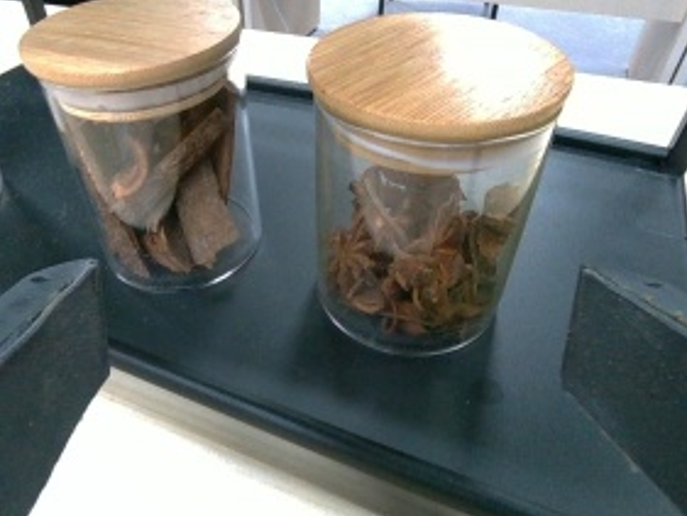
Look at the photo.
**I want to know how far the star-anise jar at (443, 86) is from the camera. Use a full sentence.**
Along the camera's viewing axis, the star-anise jar at (443, 86) is 0.129 metres out.

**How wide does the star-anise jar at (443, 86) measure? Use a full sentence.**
A gripper closing on the star-anise jar at (443, 86) needs an opening of about 0.059 metres.

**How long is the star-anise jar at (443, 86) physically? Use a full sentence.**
Measured end to end, the star-anise jar at (443, 86) is approximately 0.104 metres.

